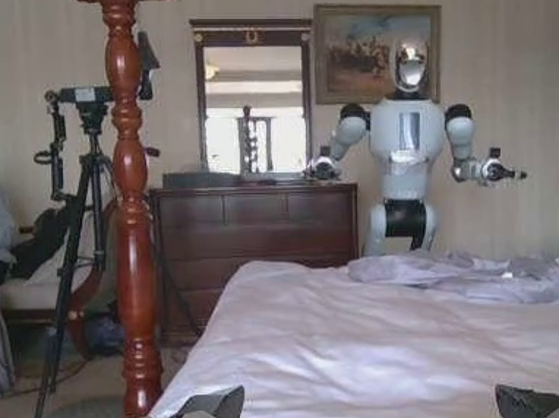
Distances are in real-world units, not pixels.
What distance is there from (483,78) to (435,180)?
731 millimetres

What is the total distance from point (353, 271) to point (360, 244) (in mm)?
2064

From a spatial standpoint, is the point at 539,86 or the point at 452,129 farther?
the point at 539,86

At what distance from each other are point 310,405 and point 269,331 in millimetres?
339

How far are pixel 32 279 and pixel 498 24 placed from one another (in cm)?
319.8

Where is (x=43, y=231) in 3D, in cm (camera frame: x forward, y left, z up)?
(339.8, 132.1, -13.6)

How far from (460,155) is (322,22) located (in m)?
1.745

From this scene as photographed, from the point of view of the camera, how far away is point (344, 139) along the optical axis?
2.254 metres

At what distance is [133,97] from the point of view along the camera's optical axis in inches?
56.39

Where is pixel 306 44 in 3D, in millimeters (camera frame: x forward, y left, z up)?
(3711, -181, 1020)

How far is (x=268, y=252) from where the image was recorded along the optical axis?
3.339m

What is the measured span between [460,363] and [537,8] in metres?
3.597

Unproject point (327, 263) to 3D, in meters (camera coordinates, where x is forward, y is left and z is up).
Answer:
(3.354, -0.284, -0.323)

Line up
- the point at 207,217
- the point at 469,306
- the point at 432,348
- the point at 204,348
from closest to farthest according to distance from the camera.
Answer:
the point at 432,348 → the point at 204,348 → the point at 469,306 → the point at 207,217

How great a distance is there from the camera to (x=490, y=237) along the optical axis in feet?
12.444

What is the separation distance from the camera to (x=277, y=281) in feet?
5.032

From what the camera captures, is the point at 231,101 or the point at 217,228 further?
the point at 231,101

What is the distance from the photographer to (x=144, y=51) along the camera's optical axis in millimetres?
1439

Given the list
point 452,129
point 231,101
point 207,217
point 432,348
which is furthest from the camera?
point 231,101

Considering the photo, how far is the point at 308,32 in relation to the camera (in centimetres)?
371.6

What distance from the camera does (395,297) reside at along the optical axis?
51.85 inches

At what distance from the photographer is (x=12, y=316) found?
3.087 m

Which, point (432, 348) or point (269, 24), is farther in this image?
point (269, 24)
